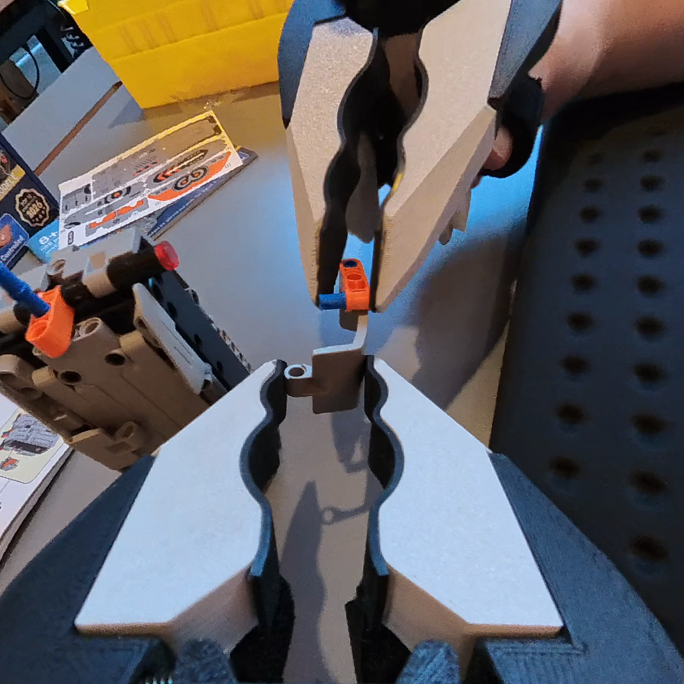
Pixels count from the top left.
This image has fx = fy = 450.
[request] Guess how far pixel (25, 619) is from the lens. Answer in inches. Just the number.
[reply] 2.3
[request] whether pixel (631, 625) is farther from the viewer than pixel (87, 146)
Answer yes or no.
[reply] no
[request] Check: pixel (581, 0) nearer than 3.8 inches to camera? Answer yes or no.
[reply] no
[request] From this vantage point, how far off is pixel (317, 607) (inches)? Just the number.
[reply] 6.4
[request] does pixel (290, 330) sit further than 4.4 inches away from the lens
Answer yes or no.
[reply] yes
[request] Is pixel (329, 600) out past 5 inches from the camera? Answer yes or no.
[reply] yes
